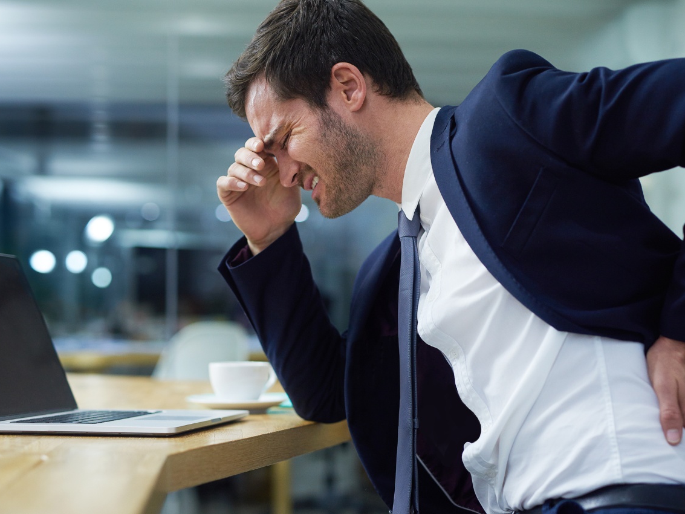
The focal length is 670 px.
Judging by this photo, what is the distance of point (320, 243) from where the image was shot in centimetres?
496

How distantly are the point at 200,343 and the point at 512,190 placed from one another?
2373mm

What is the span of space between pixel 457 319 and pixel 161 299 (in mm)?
4333

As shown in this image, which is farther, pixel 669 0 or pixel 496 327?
pixel 669 0

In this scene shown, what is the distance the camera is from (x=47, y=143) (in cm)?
514

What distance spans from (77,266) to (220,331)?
2.33m

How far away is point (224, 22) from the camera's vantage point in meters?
4.33

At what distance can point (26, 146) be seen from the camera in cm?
516

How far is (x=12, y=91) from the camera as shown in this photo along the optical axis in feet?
16.6

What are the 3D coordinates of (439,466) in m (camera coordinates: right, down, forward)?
(0.15, 0.33, 1.04)

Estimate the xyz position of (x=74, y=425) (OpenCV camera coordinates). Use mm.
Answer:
(-324, 204, 826)

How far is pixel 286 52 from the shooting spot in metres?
1.09

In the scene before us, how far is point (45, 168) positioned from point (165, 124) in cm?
96

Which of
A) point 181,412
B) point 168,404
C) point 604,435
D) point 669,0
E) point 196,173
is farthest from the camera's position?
point 196,173

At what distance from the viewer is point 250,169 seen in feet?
3.81

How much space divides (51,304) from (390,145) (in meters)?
4.55

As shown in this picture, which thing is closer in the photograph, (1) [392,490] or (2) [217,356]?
(1) [392,490]

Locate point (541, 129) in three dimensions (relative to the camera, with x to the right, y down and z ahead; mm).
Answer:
(238, -153, 786)

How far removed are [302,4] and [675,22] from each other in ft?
12.0

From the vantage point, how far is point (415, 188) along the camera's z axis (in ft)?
3.22

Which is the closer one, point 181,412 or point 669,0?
point 181,412

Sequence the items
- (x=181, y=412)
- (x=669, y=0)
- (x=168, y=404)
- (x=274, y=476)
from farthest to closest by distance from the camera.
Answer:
(x=669, y=0), (x=274, y=476), (x=168, y=404), (x=181, y=412)

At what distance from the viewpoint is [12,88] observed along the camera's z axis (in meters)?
5.06
